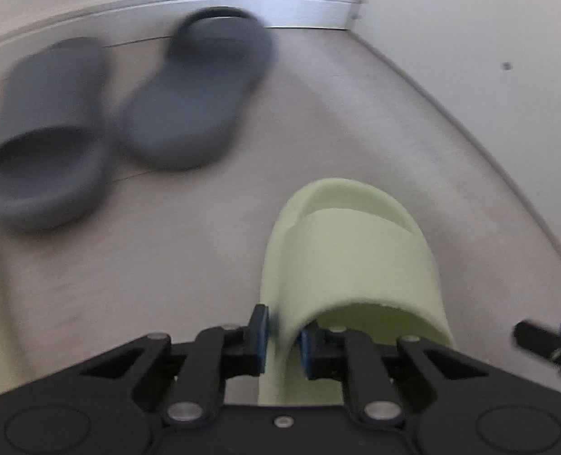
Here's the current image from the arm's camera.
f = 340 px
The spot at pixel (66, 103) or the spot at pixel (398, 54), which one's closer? The spot at pixel (66, 103)
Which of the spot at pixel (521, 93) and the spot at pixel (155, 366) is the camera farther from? The spot at pixel (521, 93)
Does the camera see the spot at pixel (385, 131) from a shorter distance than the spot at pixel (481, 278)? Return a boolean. False
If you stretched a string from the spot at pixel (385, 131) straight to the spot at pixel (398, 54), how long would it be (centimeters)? 19.4 cm
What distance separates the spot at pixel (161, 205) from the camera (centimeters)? 22.3 cm
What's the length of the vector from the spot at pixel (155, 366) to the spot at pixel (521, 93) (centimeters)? 41.6 cm
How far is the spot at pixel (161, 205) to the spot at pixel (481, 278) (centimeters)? 25.3 cm
